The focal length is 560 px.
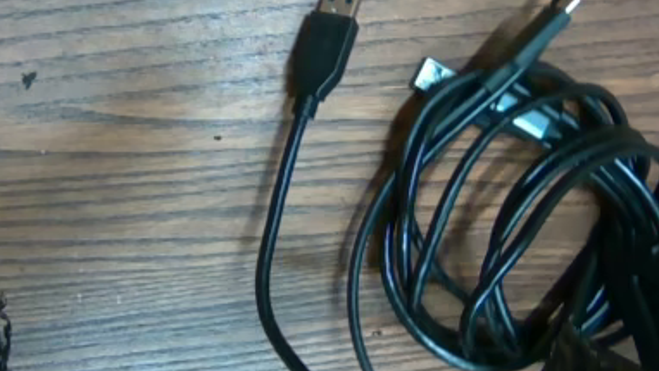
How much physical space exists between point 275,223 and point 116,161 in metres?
0.058

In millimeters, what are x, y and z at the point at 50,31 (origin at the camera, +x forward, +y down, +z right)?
(168, -48, -88)

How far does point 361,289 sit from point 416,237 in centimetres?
2.9

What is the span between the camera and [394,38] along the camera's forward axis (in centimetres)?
20.2

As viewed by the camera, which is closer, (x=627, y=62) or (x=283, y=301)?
(x=283, y=301)

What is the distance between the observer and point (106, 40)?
0.173 meters

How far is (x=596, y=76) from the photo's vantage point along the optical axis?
0.229 metres

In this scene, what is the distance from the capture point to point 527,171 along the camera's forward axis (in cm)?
20.7

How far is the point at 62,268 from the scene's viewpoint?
18.2 centimetres

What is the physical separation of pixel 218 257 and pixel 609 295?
0.512ft

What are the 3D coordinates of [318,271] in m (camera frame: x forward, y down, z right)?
(0.209, 0.032, -0.005)

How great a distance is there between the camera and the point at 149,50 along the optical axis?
0.178 meters

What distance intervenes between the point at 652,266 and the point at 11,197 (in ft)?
0.749

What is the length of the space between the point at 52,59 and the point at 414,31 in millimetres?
124

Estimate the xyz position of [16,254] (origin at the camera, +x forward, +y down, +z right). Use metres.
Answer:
(0.177, 0.023, -0.103)

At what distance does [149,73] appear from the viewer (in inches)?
7.04

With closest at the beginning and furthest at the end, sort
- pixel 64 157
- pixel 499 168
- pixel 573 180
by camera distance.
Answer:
pixel 64 157 → pixel 573 180 → pixel 499 168

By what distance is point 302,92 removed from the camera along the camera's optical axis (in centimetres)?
18.9

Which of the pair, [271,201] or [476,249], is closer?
[271,201]

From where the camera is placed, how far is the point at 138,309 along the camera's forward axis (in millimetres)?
192

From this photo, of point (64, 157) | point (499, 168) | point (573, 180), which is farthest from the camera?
point (499, 168)

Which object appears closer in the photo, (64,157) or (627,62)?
(64,157)
